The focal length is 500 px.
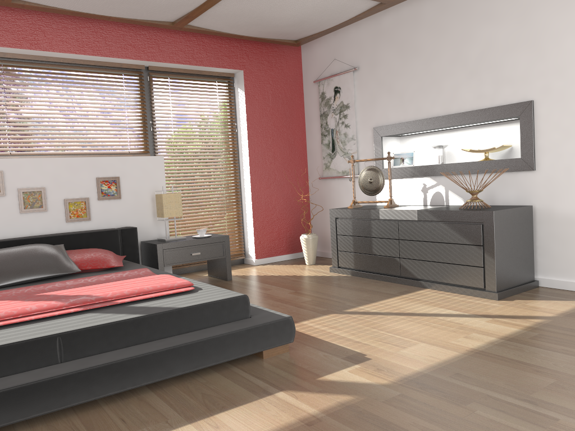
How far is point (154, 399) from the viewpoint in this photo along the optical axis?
6.87 feet

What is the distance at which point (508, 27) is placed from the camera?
12.2ft

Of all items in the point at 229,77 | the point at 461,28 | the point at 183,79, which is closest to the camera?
the point at 461,28

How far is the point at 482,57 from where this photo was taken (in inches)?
154

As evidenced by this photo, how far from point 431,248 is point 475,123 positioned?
1119 mm

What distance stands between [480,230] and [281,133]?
2783mm

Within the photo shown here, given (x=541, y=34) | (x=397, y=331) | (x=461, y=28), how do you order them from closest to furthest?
1. (x=397, y=331)
2. (x=541, y=34)
3. (x=461, y=28)

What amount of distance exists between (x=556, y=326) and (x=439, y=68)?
94.7 inches

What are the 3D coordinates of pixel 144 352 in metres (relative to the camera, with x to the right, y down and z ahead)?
(-0.61, 0.59, 2.13)

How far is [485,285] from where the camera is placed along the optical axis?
3472mm

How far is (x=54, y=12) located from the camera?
159 inches

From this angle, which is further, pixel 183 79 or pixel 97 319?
pixel 183 79

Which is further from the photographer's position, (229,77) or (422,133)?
(229,77)

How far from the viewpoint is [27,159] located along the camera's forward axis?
404 centimetres

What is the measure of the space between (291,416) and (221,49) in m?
4.17

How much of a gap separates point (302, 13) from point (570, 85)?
2182mm

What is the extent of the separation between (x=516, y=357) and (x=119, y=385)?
70.2 inches

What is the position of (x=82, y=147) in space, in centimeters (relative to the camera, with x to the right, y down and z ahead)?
(-189, -63, 461)

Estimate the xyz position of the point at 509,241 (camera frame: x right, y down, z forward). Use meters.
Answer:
(1.54, 0.18, 3.46)

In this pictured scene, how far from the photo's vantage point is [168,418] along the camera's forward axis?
1.92 m

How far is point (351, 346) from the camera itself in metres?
2.61

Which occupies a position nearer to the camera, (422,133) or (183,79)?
(422,133)

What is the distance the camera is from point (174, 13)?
4214mm
